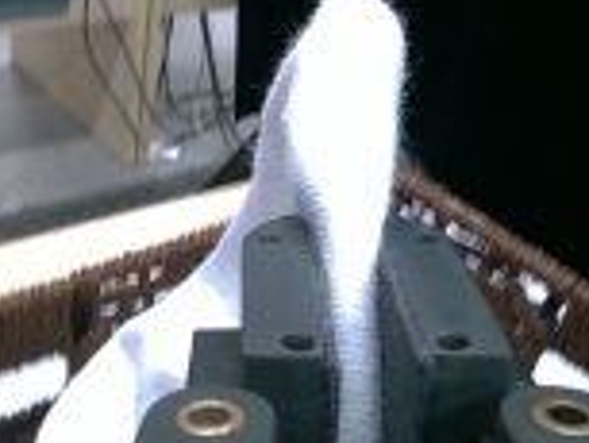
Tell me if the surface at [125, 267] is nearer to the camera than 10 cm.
Nope
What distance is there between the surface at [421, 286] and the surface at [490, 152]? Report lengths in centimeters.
About 148.5 cm apart.
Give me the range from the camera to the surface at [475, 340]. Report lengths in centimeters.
It's 8.1 cm away.
